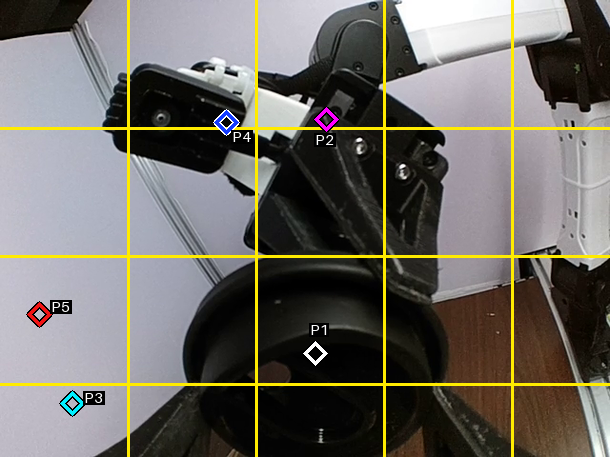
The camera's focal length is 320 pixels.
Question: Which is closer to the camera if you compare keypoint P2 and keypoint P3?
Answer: Keypoint P2

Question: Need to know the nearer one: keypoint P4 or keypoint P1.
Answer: Keypoint P1

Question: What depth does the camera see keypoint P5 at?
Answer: 413 mm

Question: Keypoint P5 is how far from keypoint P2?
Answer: 602 mm

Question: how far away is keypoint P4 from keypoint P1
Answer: 92 mm

